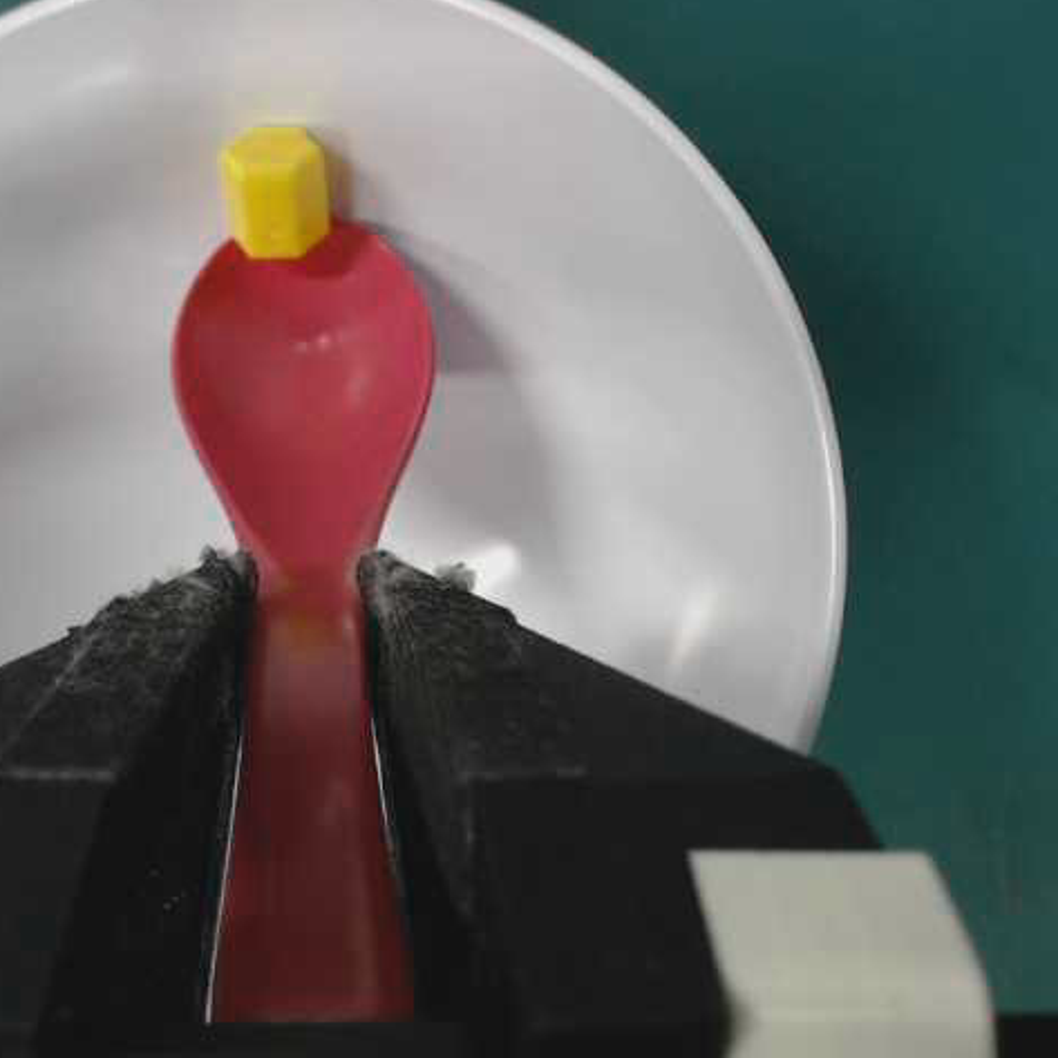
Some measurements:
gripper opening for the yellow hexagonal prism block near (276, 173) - 1.3cm
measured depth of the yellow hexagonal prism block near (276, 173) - 19.2cm
